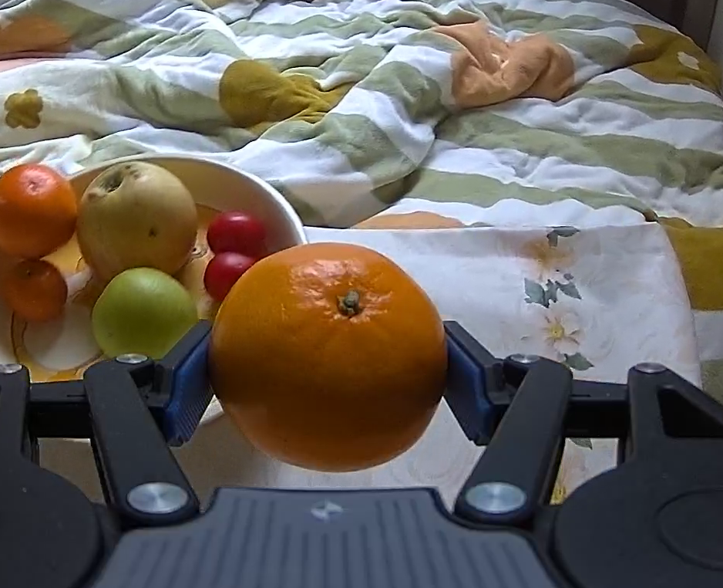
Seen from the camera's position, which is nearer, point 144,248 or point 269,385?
point 269,385

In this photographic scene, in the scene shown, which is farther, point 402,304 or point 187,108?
point 187,108

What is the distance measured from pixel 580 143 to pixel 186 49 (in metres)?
0.577

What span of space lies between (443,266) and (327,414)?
0.837ft

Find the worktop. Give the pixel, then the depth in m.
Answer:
(471,275), 0.347 m

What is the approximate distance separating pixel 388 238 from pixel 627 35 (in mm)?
777

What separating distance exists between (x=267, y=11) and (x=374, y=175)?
52.0 cm

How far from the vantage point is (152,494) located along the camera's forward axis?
6.2 centimetres

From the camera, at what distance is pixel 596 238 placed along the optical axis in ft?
1.164

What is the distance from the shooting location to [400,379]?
0.362 feet

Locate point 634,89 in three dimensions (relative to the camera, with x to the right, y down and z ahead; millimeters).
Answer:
(429, -296, 777)

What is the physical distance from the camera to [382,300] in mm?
114

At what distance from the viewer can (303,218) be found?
1.882 feet

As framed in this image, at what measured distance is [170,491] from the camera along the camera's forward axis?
0.062 meters

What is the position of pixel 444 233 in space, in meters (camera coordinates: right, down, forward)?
(0.055, -0.039, 0.378)

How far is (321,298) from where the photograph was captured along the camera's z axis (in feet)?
0.366

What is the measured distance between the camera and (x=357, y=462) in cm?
11.7

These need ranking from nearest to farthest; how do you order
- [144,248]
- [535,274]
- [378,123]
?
1. [144,248]
2. [535,274]
3. [378,123]
